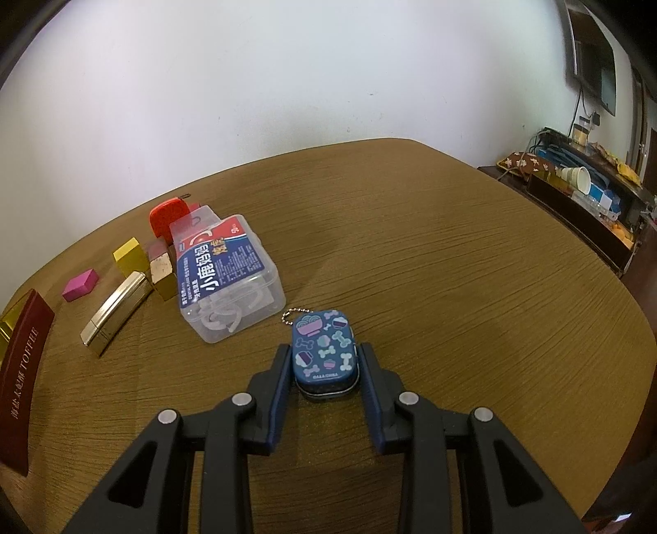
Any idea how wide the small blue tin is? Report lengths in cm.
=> around 2.8 cm
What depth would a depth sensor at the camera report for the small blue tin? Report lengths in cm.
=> around 11.2 cm
